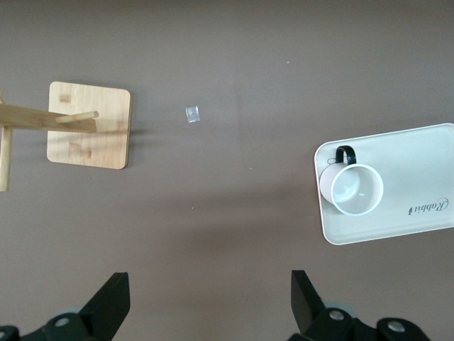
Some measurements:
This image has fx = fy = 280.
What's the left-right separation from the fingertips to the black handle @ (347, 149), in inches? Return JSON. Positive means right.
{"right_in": 8.9}
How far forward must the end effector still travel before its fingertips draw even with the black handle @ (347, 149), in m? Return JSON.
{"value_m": 0.343}
